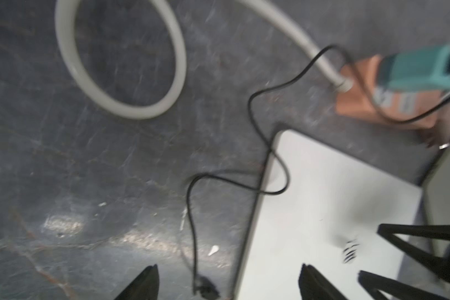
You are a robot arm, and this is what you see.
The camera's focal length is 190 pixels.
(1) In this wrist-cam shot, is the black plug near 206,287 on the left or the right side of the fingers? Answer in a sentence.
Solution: Relative to my fingers, the black plug near 206,287 is on my left.
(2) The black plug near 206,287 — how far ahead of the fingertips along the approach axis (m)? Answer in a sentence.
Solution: The approach depth from the fingertips to the black plug near 206,287 is about 0.047 m.
